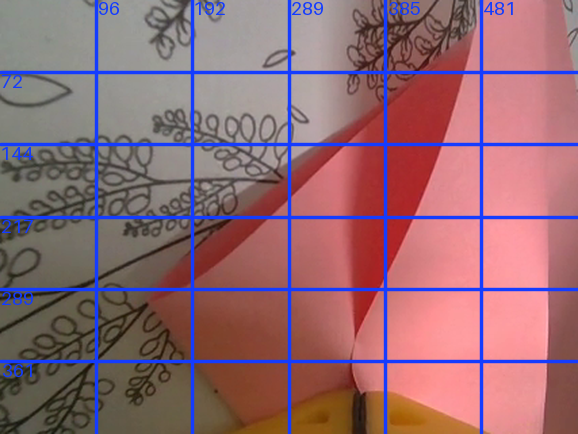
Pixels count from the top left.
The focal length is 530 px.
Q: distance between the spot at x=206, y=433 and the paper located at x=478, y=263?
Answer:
About 5.1 centimetres.
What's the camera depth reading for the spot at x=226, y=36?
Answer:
About 6.6 centimetres.
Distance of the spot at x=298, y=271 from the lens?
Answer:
About 7.5 centimetres.
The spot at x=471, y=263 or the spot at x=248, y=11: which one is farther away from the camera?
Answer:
The spot at x=471, y=263.
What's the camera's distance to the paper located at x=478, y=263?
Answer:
About 8.8 centimetres.
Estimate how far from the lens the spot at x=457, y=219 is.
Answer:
About 8.4 centimetres.
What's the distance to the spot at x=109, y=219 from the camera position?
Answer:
About 6.3 centimetres.
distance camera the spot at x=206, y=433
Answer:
About 7.8 centimetres.
